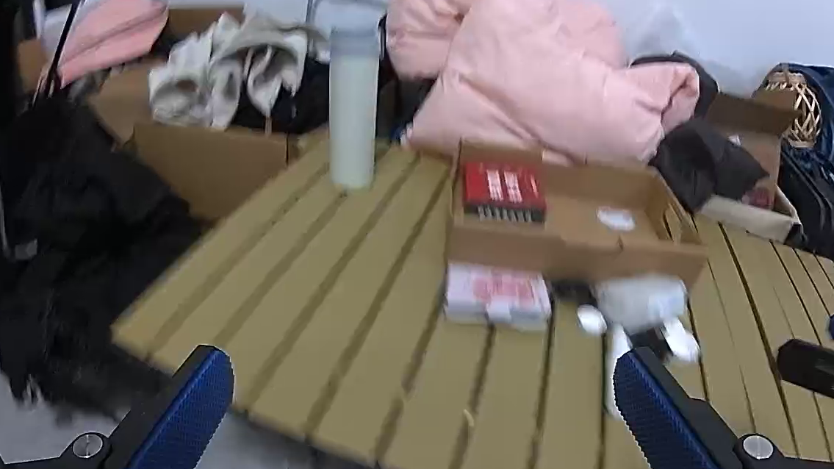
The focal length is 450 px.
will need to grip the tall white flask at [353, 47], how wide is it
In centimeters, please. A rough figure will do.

6

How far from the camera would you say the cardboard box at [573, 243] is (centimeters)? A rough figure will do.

47

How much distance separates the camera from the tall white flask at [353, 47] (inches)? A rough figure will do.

20

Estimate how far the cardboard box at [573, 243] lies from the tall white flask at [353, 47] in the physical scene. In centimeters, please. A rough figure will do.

34

